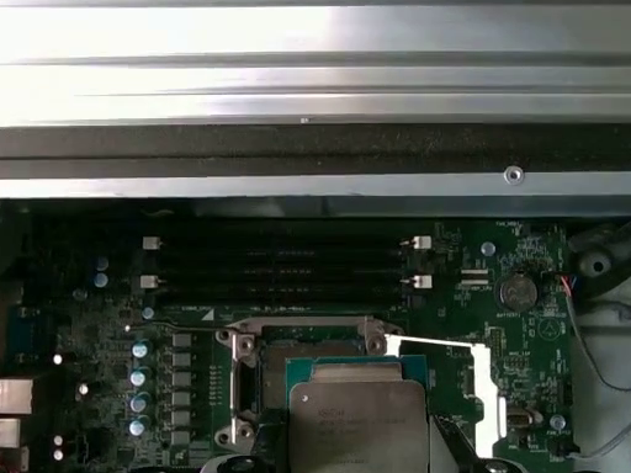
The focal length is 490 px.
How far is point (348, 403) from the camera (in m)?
0.15
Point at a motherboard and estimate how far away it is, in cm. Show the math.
Location: (159, 328)
Endpoints: (0, 368), (569, 350)
Span in the image = sqrt((569 - 0)^2 + (368 - 350)^2) = 569 px
Physical span ≈ 30.7 cm
Depth = focal length * physical span / span in the image = 490 * 30.7 / 569 = 26.4 cm
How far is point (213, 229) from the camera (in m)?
0.27
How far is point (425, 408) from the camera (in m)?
0.16
